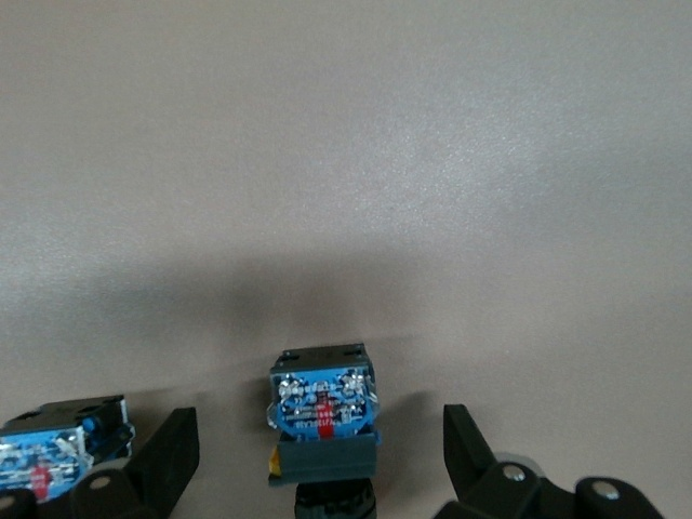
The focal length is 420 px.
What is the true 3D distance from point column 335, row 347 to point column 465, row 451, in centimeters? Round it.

6

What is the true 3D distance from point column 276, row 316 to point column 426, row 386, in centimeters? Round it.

7

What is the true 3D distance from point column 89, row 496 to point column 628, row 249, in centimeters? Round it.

19

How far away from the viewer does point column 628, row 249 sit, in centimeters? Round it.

16

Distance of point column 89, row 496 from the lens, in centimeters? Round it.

10

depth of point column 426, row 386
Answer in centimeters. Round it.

17

